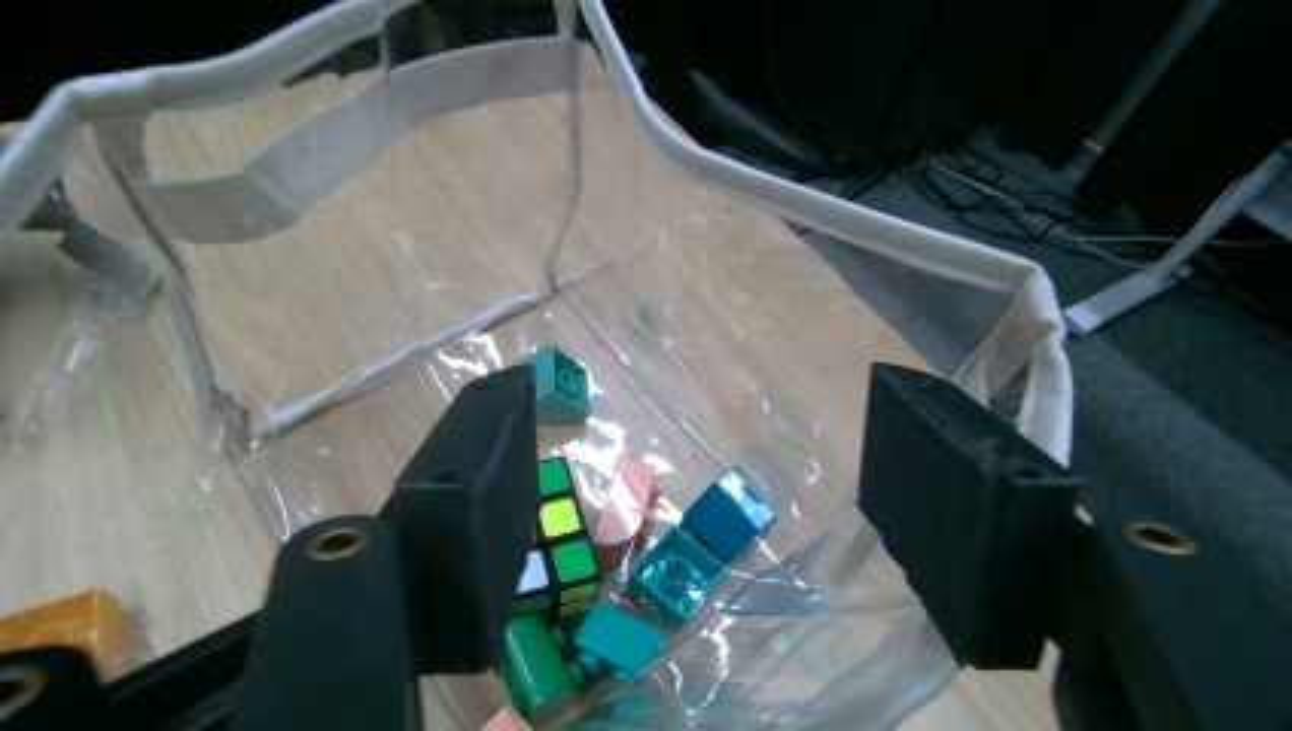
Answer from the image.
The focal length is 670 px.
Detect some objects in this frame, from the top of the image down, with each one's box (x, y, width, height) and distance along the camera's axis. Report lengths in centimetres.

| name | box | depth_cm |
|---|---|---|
| clear plastic bag | [0, 0, 1070, 728] | 37.5 |
| teal toy block | [527, 344, 64, 82] | 34.6 |
| rubik's cube | [512, 457, 88, 167] | 25.0 |
| blue toy block | [680, 469, 97, 94] | 30.6 |
| blue toy block | [628, 527, 97, 100] | 29.6 |
| orange toy block | [0, 588, 125, 88] | 24.9 |
| blue toy block | [576, 603, 88, 79] | 26.1 |
| teal toy block | [503, 615, 82, 101] | 23.9 |

